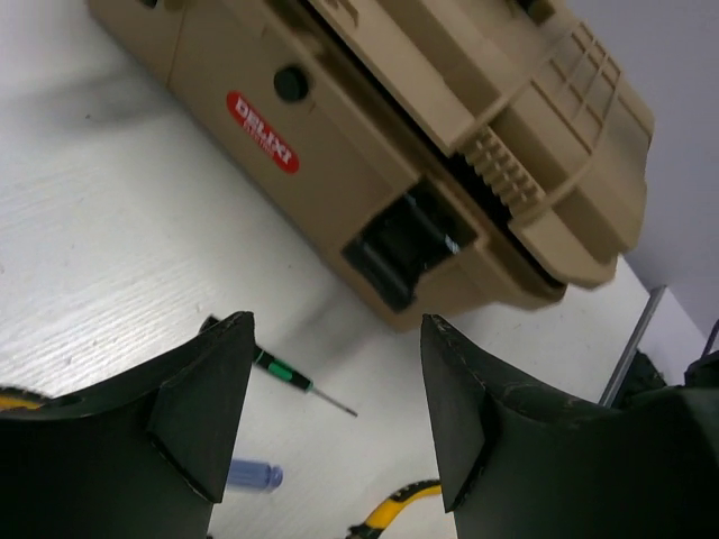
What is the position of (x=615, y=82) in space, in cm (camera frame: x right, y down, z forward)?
(20.2, -14.6, 33.3)

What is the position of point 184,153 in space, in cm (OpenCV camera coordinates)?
(-14.4, -10.5, 38.1)

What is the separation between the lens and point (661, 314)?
27.38 inches

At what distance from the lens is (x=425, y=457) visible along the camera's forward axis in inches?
15.31

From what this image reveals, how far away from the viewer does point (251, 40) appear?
0.289m

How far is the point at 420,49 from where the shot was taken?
234 millimetres

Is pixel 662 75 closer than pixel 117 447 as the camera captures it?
No

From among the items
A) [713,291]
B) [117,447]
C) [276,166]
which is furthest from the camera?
[713,291]

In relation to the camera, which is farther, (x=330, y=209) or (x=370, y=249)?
(x=330, y=209)

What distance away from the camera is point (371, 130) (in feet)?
0.838

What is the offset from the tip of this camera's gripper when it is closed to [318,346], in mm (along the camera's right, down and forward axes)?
(-22, 45, 227)

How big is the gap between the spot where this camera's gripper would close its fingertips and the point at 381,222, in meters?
0.131

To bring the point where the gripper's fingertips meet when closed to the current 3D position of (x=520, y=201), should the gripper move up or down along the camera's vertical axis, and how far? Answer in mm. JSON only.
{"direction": "up", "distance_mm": 56}

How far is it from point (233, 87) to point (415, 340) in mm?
275

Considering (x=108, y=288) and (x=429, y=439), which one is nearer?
(x=108, y=288)

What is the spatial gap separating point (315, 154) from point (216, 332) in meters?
0.222

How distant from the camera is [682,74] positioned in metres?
0.603

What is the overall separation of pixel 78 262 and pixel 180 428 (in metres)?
0.274

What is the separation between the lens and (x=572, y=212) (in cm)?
24.2

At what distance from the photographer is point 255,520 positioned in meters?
0.304

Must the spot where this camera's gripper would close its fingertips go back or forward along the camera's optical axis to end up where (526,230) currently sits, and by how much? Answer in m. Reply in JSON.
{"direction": "forward", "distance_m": 0.087}

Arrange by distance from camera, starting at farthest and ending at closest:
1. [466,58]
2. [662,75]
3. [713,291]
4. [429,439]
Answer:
1. [713,291]
2. [662,75]
3. [429,439]
4. [466,58]

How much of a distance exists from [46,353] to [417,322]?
10.47 inches

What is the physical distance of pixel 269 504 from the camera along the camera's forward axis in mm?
312

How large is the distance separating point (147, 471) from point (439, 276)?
25.1 centimetres

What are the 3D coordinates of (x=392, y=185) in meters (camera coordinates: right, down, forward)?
(0.025, -0.054, 0.271)

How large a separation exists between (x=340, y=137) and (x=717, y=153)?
625mm
